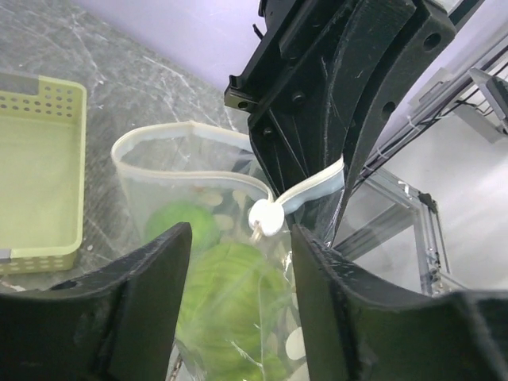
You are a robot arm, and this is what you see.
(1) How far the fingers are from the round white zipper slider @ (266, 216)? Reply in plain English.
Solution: The round white zipper slider @ (266, 216) sits 1.9 centimetres from the gripper's fingertips.
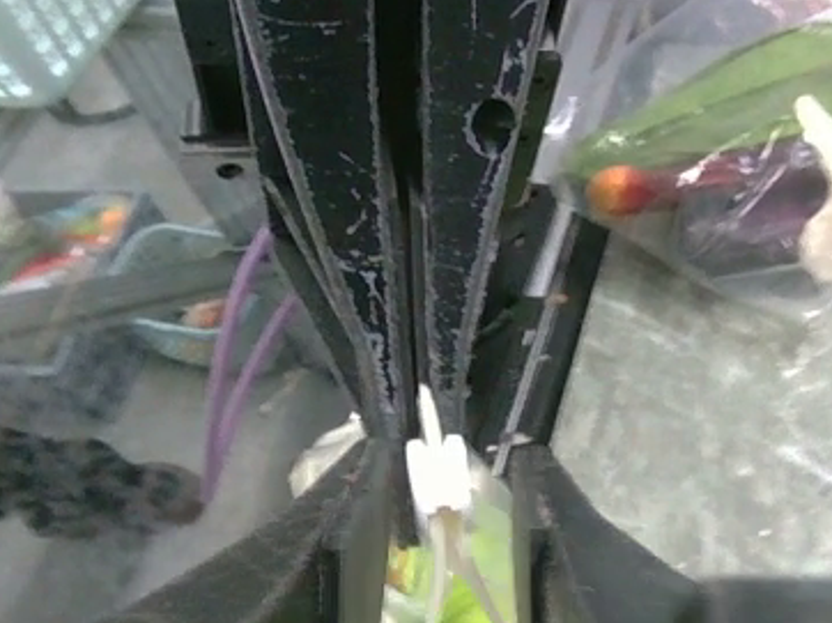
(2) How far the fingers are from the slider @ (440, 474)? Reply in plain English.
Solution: The slider @ (440, 474) sits 1.5 centimetres from the gripper's fingertips.
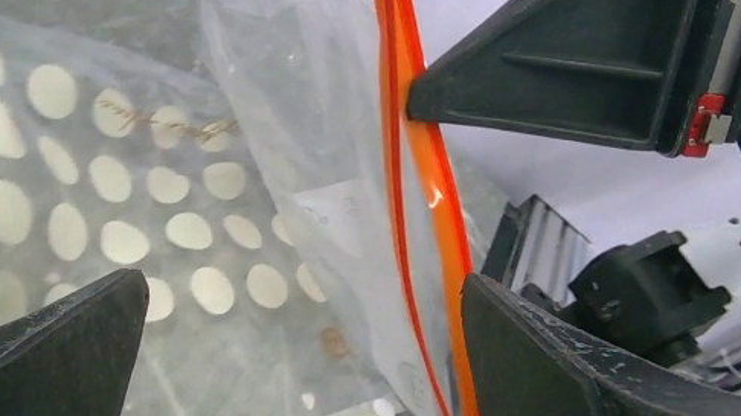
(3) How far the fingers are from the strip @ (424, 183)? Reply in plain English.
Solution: The strip @ (424, 183) sits 7.9 centimetres from the gripper's fingertips.
